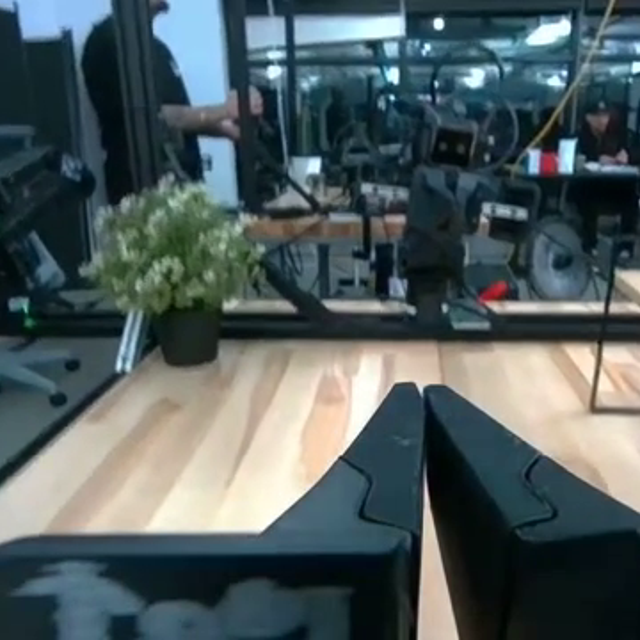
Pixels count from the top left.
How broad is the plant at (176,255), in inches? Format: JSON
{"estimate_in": 6}

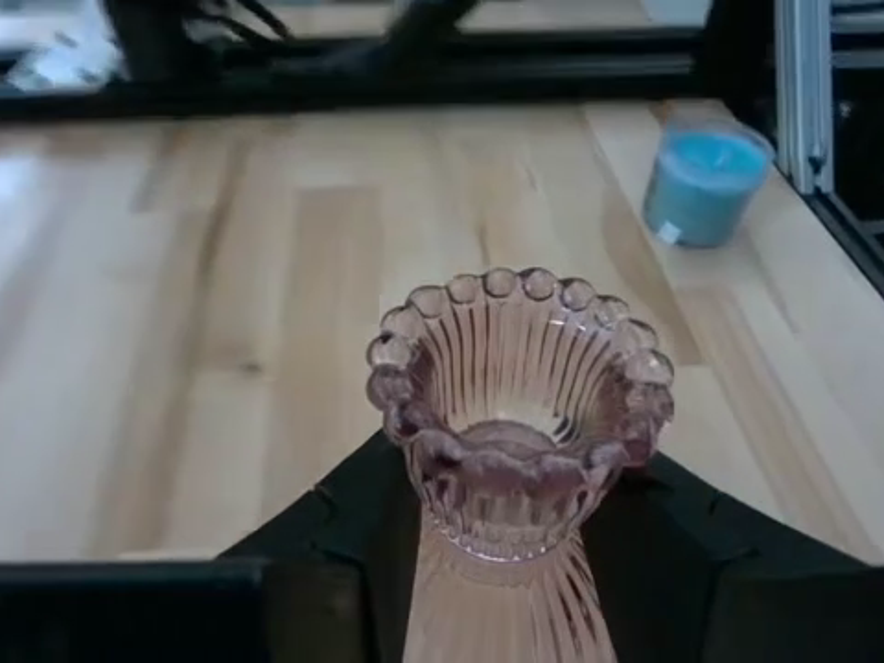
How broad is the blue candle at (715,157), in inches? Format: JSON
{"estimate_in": 2}

